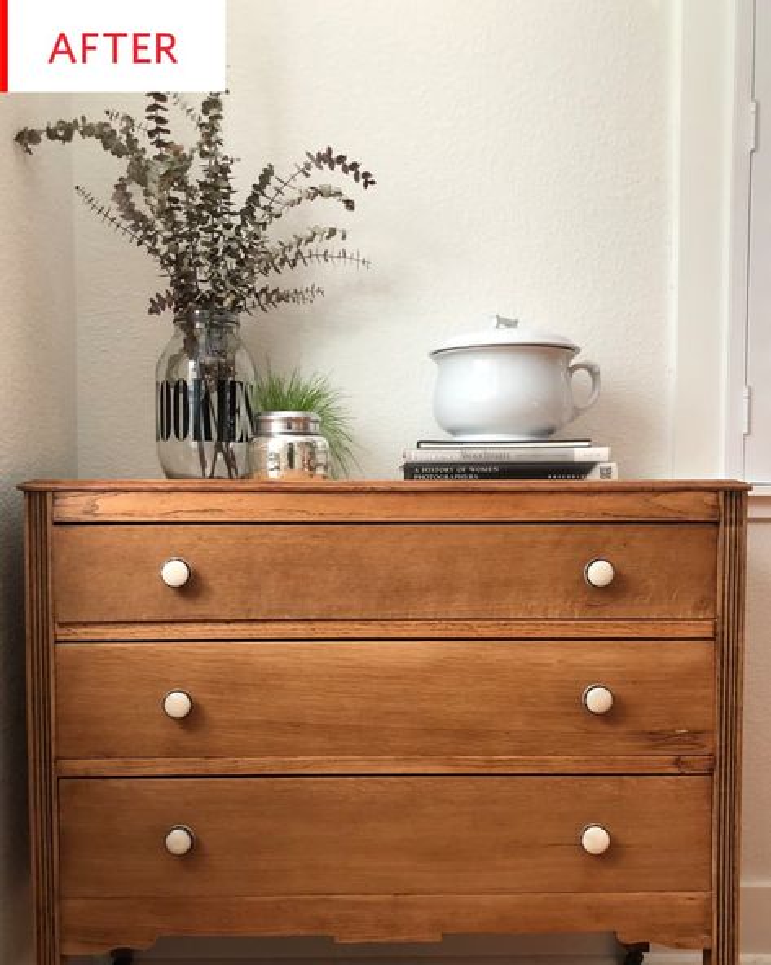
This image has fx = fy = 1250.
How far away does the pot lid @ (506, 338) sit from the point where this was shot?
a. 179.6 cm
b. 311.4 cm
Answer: a
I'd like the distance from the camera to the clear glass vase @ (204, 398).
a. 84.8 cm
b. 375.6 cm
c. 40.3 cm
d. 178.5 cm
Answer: d
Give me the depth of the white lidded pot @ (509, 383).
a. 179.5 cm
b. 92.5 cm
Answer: a
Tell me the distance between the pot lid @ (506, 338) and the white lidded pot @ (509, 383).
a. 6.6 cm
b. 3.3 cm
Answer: a
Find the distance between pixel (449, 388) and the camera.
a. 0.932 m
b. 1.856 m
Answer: b
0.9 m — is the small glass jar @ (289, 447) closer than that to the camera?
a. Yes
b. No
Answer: b
